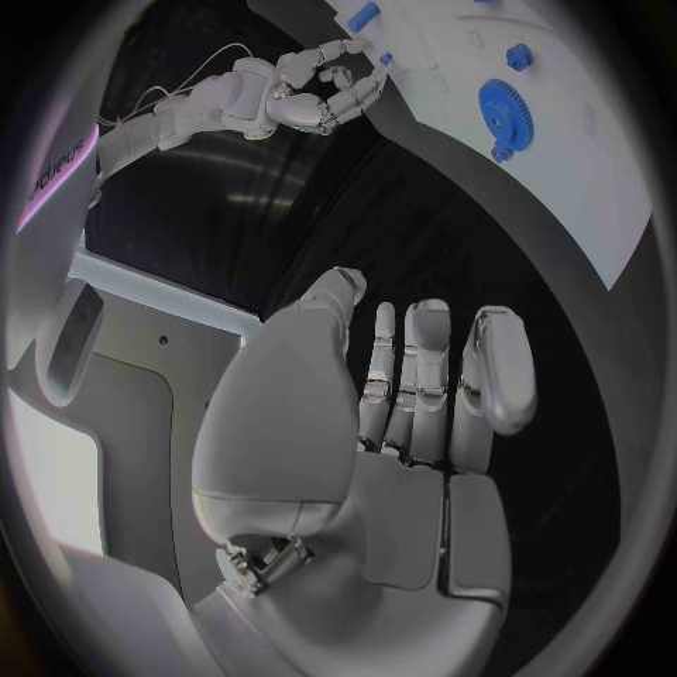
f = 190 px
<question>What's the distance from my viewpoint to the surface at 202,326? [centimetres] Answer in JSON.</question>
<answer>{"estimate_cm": 121.2}</answer>
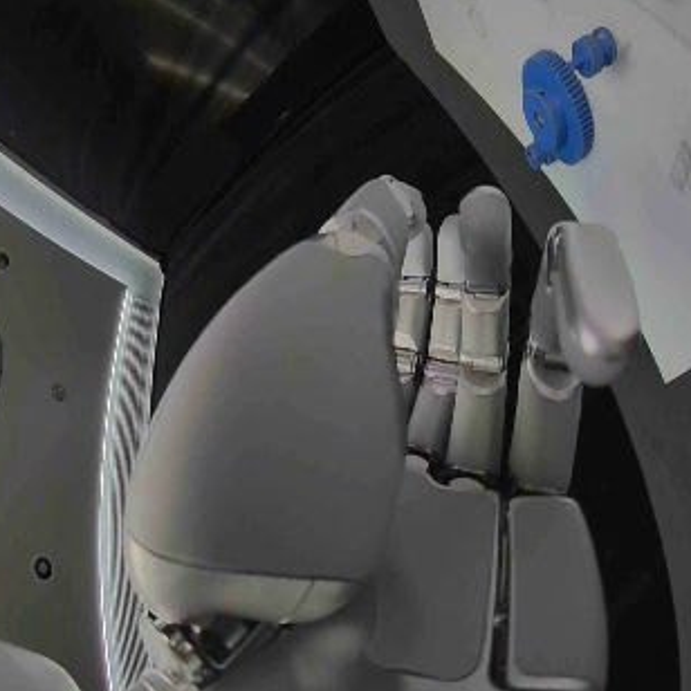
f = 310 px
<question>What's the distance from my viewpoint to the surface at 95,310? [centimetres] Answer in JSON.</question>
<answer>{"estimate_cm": 110.7}</answer>
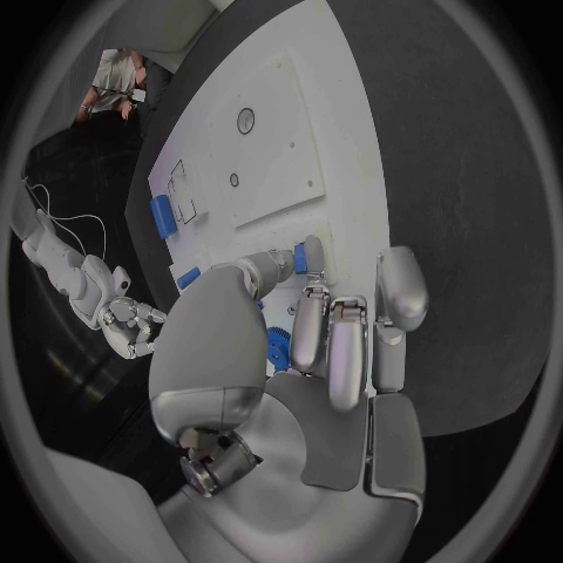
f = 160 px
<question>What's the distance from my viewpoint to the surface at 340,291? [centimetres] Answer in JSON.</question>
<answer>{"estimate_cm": 14.8}</answer>
